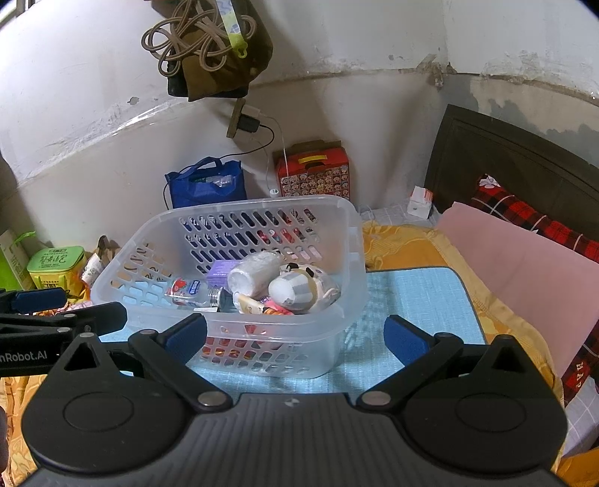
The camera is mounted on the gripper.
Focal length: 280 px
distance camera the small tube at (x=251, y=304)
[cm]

30.3 centimeters.

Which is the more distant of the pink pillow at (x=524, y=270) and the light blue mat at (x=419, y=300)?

The pink pillow.

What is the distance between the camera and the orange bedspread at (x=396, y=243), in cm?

76.4 centimeters.

